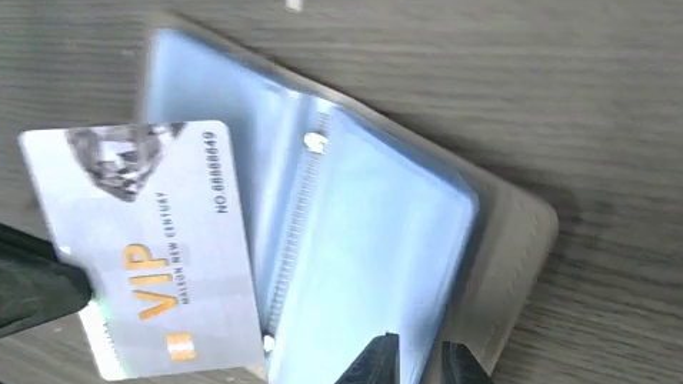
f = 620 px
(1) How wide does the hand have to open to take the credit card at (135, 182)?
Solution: roughly 5.2 centimetres
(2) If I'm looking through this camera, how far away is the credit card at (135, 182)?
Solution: roughly 17.9 centimetres
